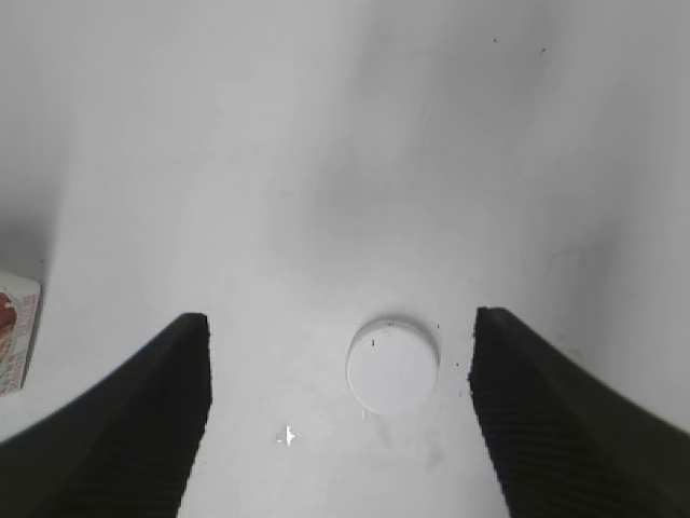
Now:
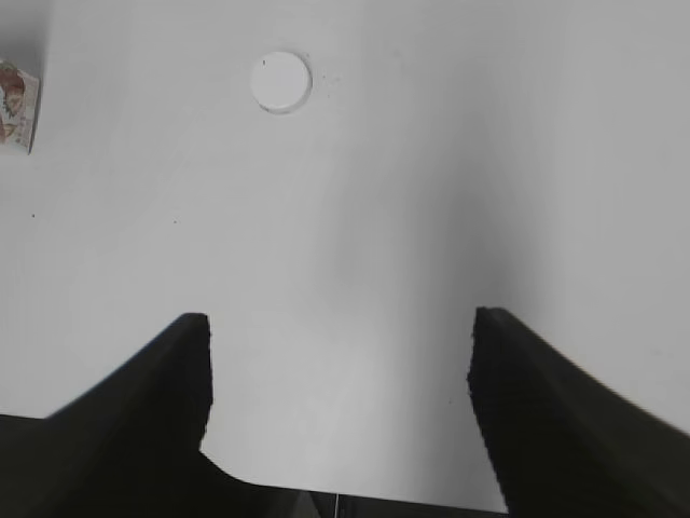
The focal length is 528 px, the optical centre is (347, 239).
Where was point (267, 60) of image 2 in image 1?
[377, 340]
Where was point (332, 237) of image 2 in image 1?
out of view
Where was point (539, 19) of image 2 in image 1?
out of view
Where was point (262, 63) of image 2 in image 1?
[370, 343]
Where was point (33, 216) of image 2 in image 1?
hidden
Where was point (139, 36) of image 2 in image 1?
[193, 250]
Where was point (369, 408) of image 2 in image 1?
out of view
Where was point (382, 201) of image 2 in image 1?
out of view
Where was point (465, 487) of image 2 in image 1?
out of view
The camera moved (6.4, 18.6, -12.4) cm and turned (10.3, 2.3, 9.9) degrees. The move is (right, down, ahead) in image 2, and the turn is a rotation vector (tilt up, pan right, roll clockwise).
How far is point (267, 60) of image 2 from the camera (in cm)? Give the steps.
Match in image 1: (377, 340)
Lens distortion: small
With the camera's turn undone = (377, 340) rotated by (-10.3, -2.3, -9.9) degrees = (383, 437)
Shift in y = 437 - 60 = 377 px
Pixels from centre = 437 - 239 = 198 px
Depth = (focal length * move down - pixels from centre * move ahead) / shift = (528 * 18.6 - 198 * (-12.4)) / 377 = (9820.8 - (-2455.2)) / 377 = 12276 / 377 = 32.6 cm
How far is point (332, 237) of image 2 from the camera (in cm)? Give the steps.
Match in image 1: out of view, so can't triangulate
Depth by eye ~ 32.3 cm
